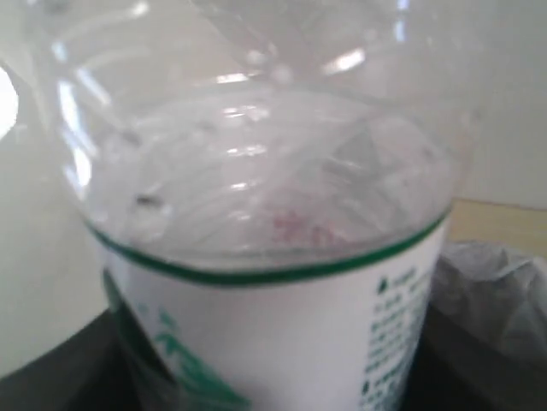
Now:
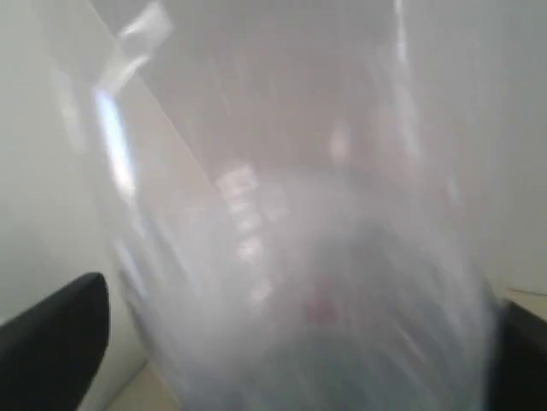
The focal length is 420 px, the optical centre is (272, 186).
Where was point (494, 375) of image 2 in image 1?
on the gripper
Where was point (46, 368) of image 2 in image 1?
on the gripper
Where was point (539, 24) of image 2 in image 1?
out of view
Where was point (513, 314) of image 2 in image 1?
on the gripper
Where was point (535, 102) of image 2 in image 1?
out of view
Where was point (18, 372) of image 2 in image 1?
on the gripper
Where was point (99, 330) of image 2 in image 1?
on the gripper
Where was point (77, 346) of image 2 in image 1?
on the gripper
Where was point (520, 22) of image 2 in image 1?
out of view
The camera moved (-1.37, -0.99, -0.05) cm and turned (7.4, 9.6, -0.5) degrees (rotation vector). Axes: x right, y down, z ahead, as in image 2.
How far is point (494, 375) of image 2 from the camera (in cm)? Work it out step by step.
In image 1: it moves with the camera, so can't triangulate
Estimated depth ~ 9.8 cm
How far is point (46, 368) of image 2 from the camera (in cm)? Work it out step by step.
In image 1: it moves with the camera, so can't triangulate
Estimated depth ~ 9.5 cm
